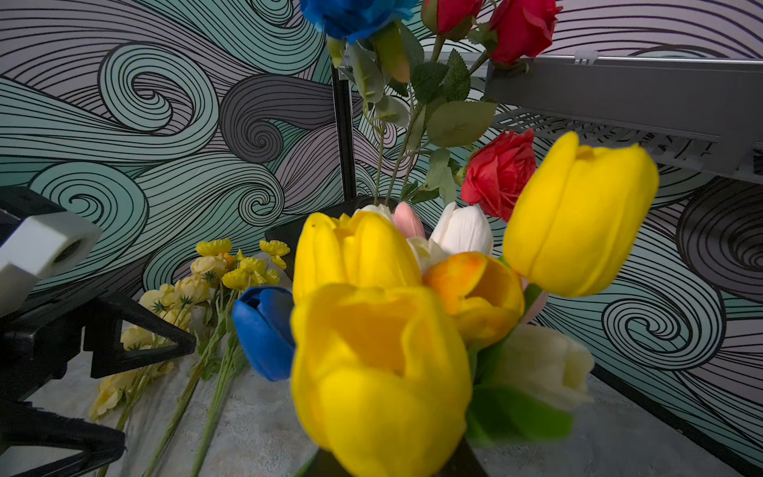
Suppose someone at the camera is told the yellow tulip @ (586,197) is rightward of the white tulip @ (462,232). Were they told the truth?
Answer:
yes
Would tapping the yellow tulip @ (586,197) from the left move it closer to the middle of the image?
Answer:
no
Which statement about distance from the camera is true: the yellow tulip @ (586,197) is nearer or the white tulip @ (462,232) is nearer?
Answer:
the yellow tulip is nearer
